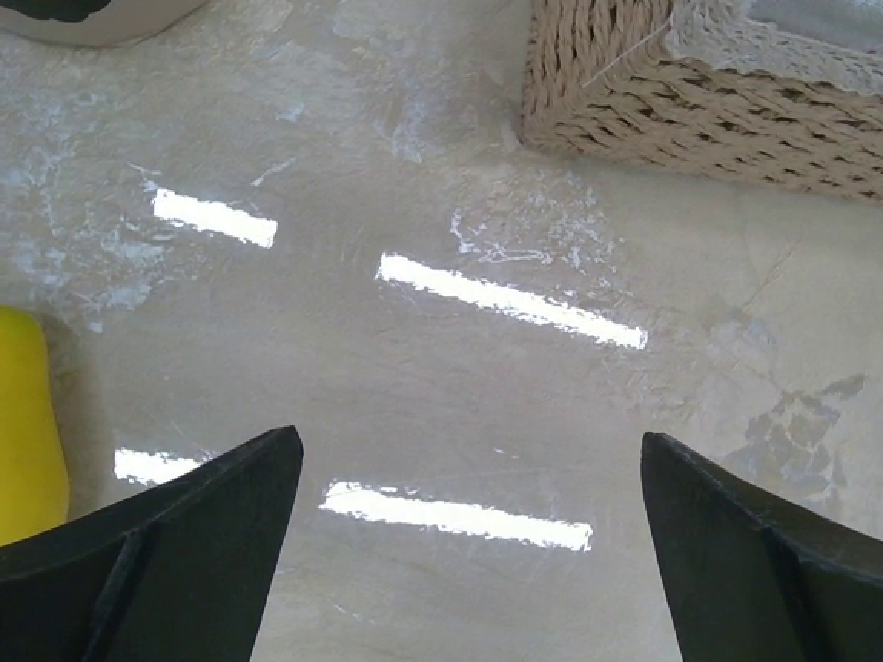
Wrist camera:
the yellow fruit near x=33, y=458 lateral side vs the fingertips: left
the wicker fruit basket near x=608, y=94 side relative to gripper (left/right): right
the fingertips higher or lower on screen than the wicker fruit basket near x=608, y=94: lower
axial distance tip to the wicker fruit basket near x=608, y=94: 14 cm
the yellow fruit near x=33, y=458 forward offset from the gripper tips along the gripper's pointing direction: 3 cm
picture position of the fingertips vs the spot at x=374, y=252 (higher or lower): lower
